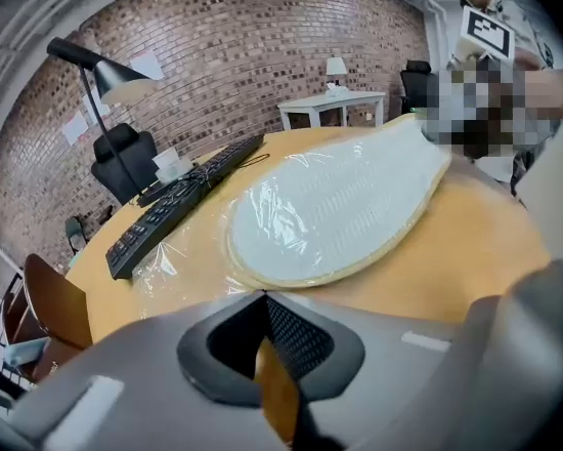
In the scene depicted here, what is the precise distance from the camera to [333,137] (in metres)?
0.326

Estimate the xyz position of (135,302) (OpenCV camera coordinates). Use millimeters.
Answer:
(-169, 96, 126)

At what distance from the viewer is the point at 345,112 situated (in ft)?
4.947

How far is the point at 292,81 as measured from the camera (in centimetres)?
117.3

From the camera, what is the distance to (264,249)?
0.142 meters

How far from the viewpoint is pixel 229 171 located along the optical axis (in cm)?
30.1

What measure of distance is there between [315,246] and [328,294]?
0.138 ft

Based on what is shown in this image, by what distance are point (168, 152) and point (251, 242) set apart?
0.407 metres

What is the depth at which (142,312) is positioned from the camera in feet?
0.386

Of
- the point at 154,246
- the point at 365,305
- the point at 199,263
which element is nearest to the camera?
the point at 365,305

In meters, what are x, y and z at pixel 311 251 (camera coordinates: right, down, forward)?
(0.026, 0.023, 0.134)

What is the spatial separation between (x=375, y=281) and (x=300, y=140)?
353 mm

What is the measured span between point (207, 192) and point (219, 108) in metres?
1.355

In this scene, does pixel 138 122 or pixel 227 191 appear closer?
pixel 227 191

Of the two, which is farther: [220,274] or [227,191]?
[227,191]

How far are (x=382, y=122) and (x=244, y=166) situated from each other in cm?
163.7

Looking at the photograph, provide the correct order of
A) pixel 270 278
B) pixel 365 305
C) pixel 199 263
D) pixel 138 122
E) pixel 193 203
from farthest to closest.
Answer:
1. pixel 138 122
2. pixel 193 203
3. pixel 199 263
4. pixel 270 278
5. pixel 365 305

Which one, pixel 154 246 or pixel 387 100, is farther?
pixel 387 100

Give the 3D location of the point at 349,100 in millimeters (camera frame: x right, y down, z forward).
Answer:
(534, -911, 918)

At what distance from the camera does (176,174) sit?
1.147 ft

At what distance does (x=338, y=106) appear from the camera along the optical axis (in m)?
0.933

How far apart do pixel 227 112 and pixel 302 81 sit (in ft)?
2.735

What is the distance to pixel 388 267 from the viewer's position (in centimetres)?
11.2
